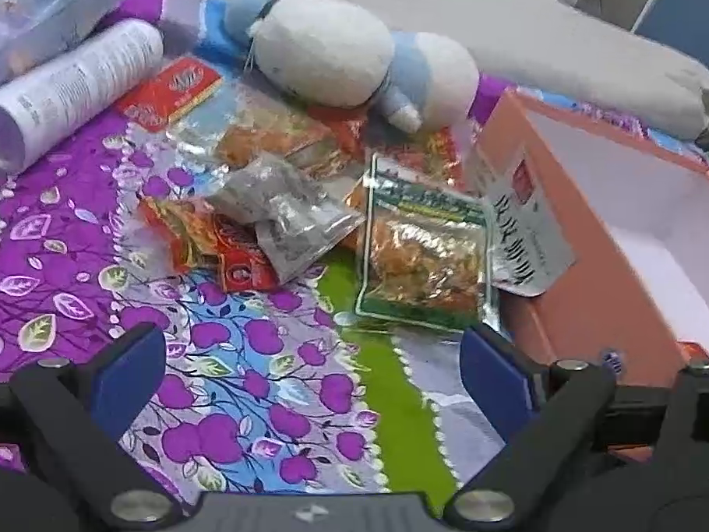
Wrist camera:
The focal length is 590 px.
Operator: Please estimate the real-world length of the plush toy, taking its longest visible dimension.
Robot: Roughly 267 millimeters.
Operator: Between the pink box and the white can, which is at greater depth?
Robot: My answer is the pink box.
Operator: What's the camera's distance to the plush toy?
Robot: 521 millimeters from the camera.
